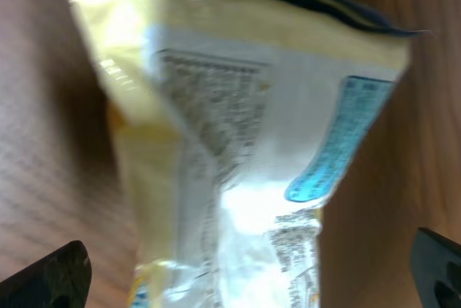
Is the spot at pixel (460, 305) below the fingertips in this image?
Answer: yes
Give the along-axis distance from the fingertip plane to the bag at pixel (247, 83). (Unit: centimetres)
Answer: 2.7
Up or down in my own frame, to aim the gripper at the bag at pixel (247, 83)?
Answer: up
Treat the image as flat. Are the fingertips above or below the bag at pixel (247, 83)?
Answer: below
